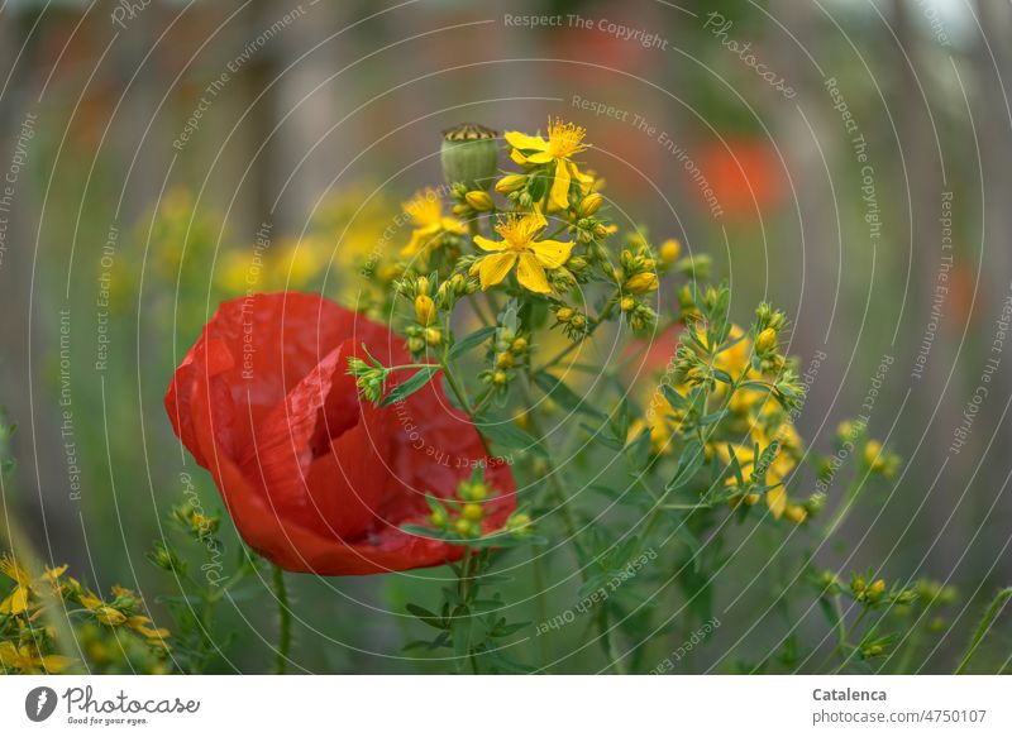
Q: distance from camera to the green leaf at <564, 395>?
A: 160 mm
B: 330 mm
C: 38 mm
D: 78 mm
A: B: 330 mm
Q: How far apart are the yellow flower at <521, 253> and the green leaf at <564, 395> in real space, point to point?
A: 59 mm
B: 24 mm
C: 16 mm
D: 38 mm
A: D: 38 mm
Q: How much distance separates the camera from the poppy stem at <282, 621>?
A: 318 mm
B: 824 mm
C: 512 mm
A: A: 318 mm
Q: Are the camera and the green poppy seed capsule at <469, 156> separated by more than 200 mm?
A: Yes
B: No
A: A: Yes
Q: depth from camera for the yellow flower at <521, 253>
A: 1189 mm
B: 605 mm
C: 308 mm
D: 156 mm
A: C: 308 mm
Q: How far apart, point to point, are the green poppy seed capsule at <469, 156> and the red poppy flower at <323, 439>?
A: 136 mm
B: 68 mm
A: B: 68 mm
Q: Length of the straight line joining the poppy stem at <282, 621> and point <433, 417>?
A: 35 mm
B: 55 mm
A: B: 55 mm
